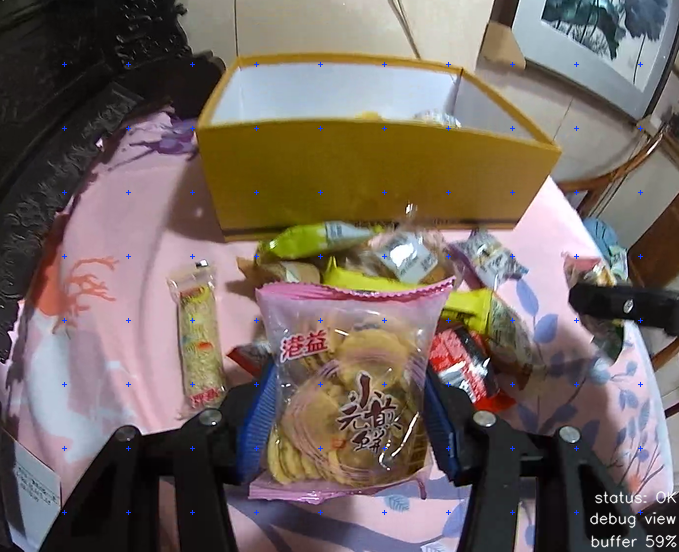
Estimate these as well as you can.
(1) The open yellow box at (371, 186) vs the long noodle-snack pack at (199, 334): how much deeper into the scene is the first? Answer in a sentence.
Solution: It's 4.7cm farther away.
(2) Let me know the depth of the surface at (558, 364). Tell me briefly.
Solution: Around 22.1cm.
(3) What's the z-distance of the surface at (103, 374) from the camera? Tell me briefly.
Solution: About 17.2cm.
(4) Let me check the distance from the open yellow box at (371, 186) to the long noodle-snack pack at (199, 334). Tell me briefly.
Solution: Close to 17.6cm.
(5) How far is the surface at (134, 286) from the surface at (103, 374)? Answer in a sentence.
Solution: The distance is about 9.2cm.
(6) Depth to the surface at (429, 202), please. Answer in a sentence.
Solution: The surface at (429, 202) sits about 26.4cm away.
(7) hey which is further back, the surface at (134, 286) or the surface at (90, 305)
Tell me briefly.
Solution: The surface at (134, 286), I'd say.
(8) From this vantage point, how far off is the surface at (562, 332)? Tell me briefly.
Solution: 24.1cm or so.
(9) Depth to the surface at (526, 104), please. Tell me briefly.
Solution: About 54.4cm from the camera.
